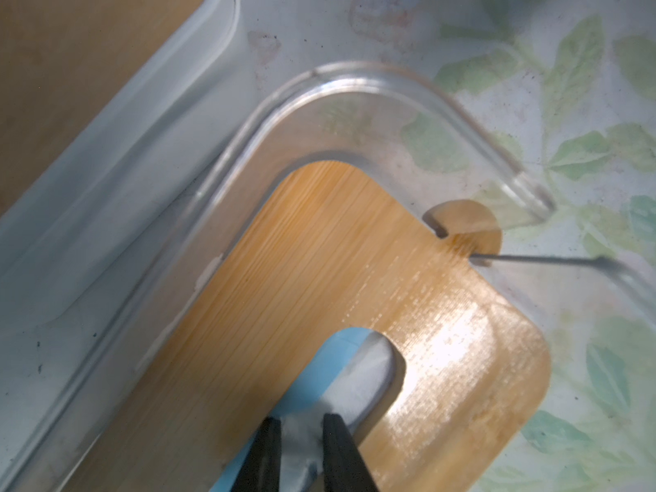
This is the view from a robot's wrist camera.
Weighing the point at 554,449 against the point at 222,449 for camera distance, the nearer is the point at 222,449.
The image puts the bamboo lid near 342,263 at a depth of 93 mm.
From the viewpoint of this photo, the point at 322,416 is 93 mm away.
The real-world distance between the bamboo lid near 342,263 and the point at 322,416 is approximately 50 mm.
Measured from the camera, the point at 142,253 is 140 mm away.
